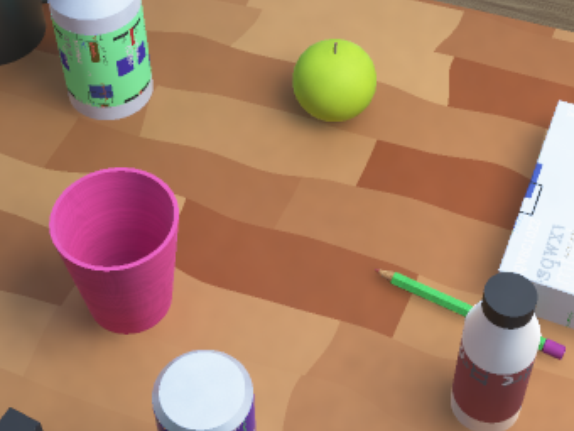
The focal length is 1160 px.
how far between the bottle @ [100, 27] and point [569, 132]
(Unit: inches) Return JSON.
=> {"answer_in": 13.8}
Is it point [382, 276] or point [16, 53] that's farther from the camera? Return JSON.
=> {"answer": "point [16, 53]"}
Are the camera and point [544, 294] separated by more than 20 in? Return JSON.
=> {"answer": true}
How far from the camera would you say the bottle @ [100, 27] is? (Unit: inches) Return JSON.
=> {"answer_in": 32.7}
